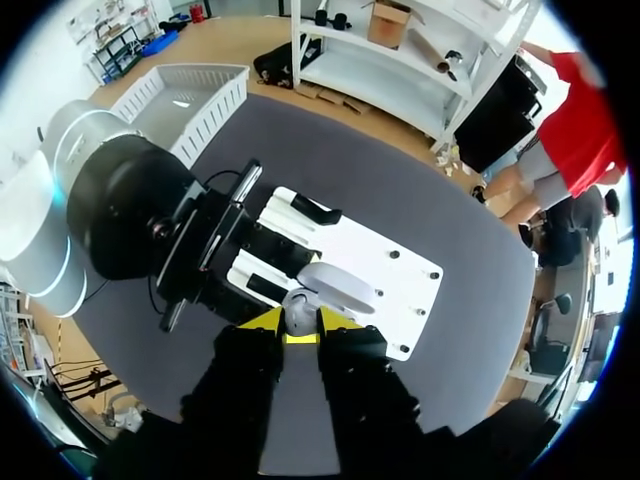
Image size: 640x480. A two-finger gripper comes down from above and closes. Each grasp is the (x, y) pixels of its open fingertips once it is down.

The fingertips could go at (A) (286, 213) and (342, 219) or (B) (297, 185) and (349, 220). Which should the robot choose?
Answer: A

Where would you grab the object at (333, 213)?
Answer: [[307, 227], [320, 202]]

